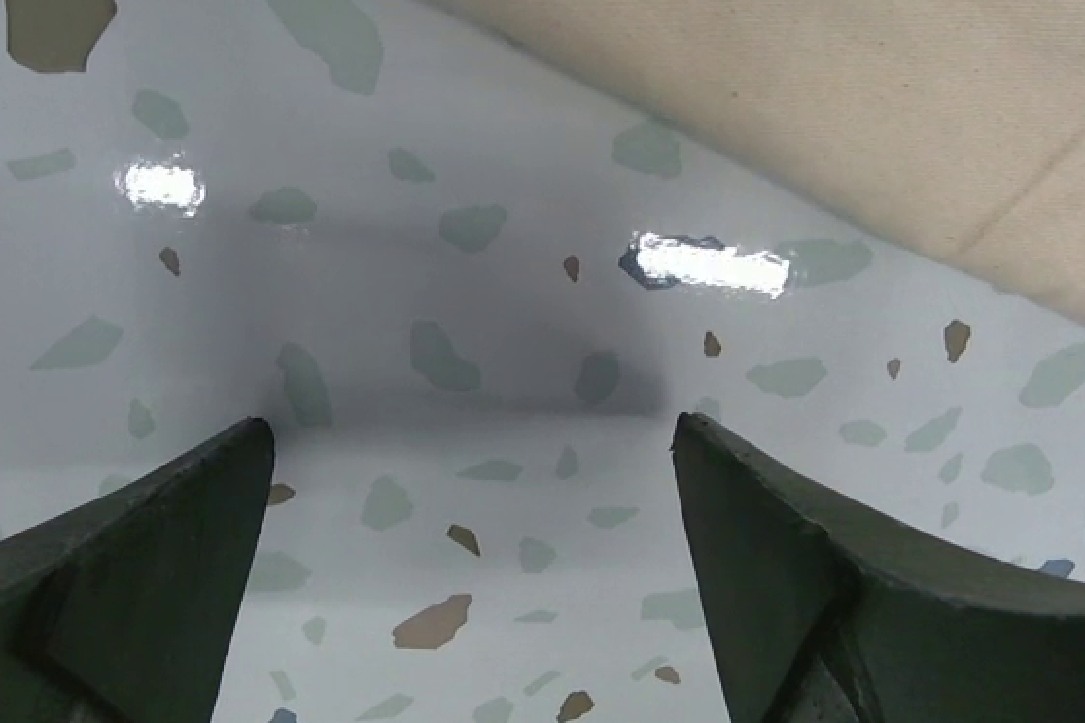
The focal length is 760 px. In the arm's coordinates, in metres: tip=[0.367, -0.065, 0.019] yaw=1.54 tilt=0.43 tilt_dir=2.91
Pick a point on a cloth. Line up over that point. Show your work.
Cloth: at (877, 12)
Going straight down, the gripper lands at: (472, 408)
Offset right in the image ≈ 0.069 m
Offset up in the image ≈ 0.076 m
Image right, in the arm's axes = (cos(yaw), sin(yaw)) = (cos(1.54), sin(1.54)) = (0.031, 1.000)
Image up, in the arm's axes = (-sin(yaw), cos(yaw)) = (-1.000, 0.031)
Move = offset right × image right + offset up × image up = 0.069 × (0.031, 1.000) + 0.076 × (-1.000, 0.031) = (-0.074, 0.071) m
Goal = tip + move = (0.367, -0.065) + (-0.074, 0.071) = (0.293, 0.006) m
Distance to move = √((-0.074)² + 0.071²) = 0.103 m
Lined up to begin with (within 0.02 m)? 0.103 ≥ 0.02, so no
